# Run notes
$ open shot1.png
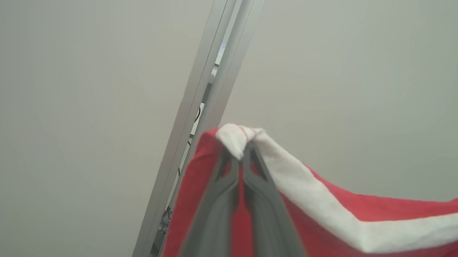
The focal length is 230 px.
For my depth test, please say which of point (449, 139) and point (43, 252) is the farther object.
point (449, 139)
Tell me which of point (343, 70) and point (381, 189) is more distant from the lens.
point (381, 189)
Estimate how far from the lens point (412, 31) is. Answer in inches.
17.1
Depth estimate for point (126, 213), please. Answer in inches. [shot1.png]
16.2
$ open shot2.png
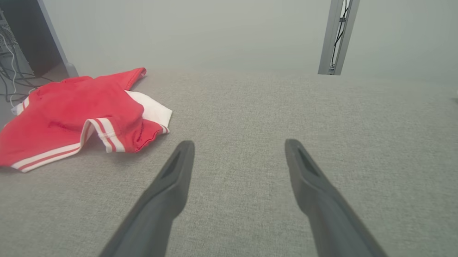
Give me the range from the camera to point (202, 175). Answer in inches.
9.0
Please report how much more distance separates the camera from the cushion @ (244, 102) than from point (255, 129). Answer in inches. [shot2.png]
2.3
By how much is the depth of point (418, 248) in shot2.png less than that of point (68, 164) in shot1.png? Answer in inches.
8.2
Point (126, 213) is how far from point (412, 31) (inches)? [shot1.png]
25.8
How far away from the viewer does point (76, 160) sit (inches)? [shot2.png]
10.3
